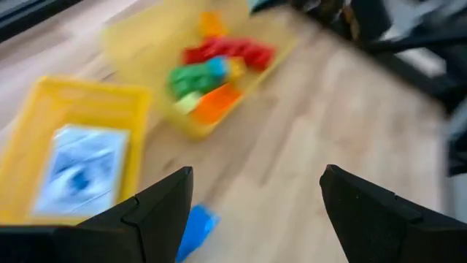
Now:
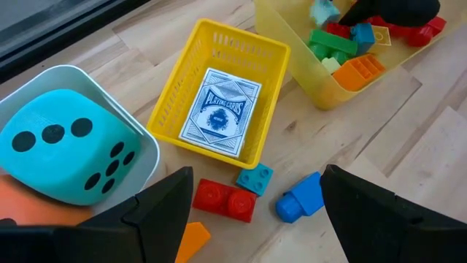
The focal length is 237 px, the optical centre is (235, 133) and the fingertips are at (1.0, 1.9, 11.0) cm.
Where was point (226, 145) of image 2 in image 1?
[93, 205]
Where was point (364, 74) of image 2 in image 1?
[218, 106]
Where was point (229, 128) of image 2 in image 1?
[94, 187]
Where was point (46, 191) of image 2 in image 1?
out of view
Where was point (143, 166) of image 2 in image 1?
out of view
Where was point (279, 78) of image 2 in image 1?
[139, 124]
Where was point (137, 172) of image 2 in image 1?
out of view
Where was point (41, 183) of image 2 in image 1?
out of view
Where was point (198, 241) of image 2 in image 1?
out of view
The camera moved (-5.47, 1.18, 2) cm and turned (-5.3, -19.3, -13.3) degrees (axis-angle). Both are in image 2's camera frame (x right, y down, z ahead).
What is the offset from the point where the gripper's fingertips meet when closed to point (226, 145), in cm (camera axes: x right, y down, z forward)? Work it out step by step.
Same point in image 1: (93, 205)
Lens distortion: small
Corrected for the turn = (93, 205) rotated by (5.3, 19.3, 13.3) degrees = (179, 153)
Parallax in x = 179 - 226 = -47 px
Pixels from centre = 179 - 235 = -56 px
Depth = (focal length * move right - pixels from centre * move ahead) / parallax = (237 * (-5.47) - (-56) * 2) / (-47) = (-1296.39 - (-112)) / (-47) = -1184.39 / (-47) = 25.2 cm
Right of the camera = (x - centre x) * depth / focal length = (226 - 235) * 25.2 / 237 = -1.0 cm
Down from the camera = (y - centre y) * depth / focal length = (145 - 133) * 25.2 / 237 = 1.3 cm
Offset = (right, down, depth) - fingertips = (-1.0, 1.3, 25.2) - (1.0, 1.9, 11.0) = (-2.0, -0.6, 14.2) cm
Between the fingers? no
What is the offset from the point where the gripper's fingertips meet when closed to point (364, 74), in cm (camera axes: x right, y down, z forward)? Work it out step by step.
Same point in image 1: (218, 106)
Lens distortion: small
Corrected for the turn = (218, 106) rotated by (5.3, 19.3, 13.3) degrees = (309, 88)
Parallax in x = 309 - 364 = -55 px
Pixels from centre = 309 - 235 = 74 px
Depth = (focal length * move right - pixels from centre * move ahead) / parallax = (237 * (-5.47) - 74 * 2) / (-55) = (-1296.39 - 148) / (-55) = -1444.39 / (-55) = 26.3 cm
Right of the camera = (x - centre x) * depth / focal length = (364 - 235) * 26.3 / 237 = 14.3 cm
Down from the camera = (y - centre y) * depth / focal length = (74 - 133) * 26.3 / 237 = -6.5 cm
Offset = (right, down, depth) - fingertips = (14.3, -6.5, 26.3) - (1.0, 1.9, 11.0) = (13.3, -8.4, 15.3) cm
Between the fingers? no
